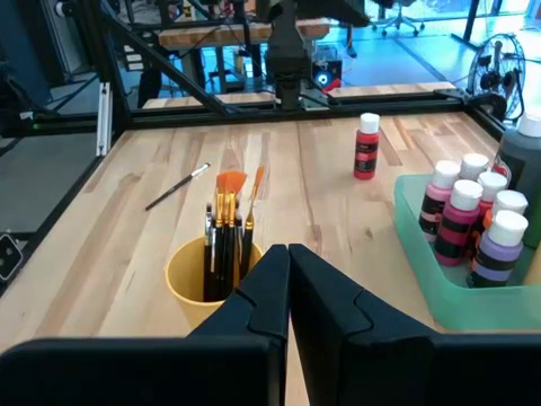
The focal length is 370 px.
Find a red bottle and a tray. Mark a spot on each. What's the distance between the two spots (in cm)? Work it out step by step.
Red bottle: at (365, 147), depth ≈ 54.1 cm
Tray: at (487, 303), depth ≈ 31.3 cm
Difference in the image plane ≈ 17.2 cm
Depth difference = 54.1 - 31.3 = 22.8 cm
Distance = sqrt(difference in the image plane^2 + depth difference^2) = sqrt(17.2^2 + 22.8^2) = 28.6 cm
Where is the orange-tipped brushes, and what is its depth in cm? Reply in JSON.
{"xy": [228, 230], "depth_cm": 31.6}
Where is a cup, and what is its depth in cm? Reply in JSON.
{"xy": [196, 285], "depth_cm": 33.5}
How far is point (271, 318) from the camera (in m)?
0.063
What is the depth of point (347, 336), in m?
0.060
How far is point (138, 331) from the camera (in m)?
0.372
